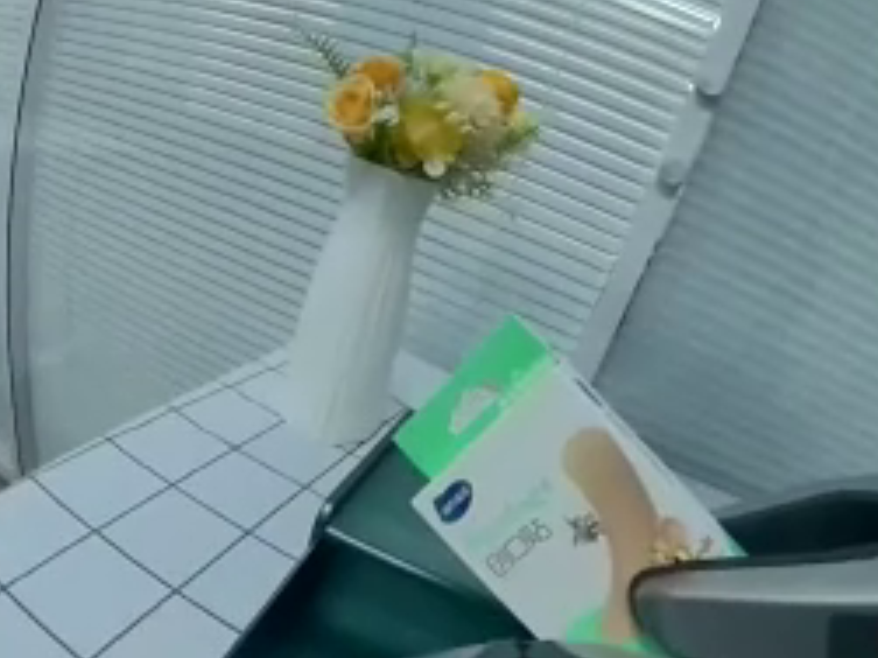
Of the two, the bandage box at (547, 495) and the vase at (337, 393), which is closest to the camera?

The bandage box.

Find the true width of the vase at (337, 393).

0.077 m.

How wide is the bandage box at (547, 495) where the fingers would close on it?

0.092 m.

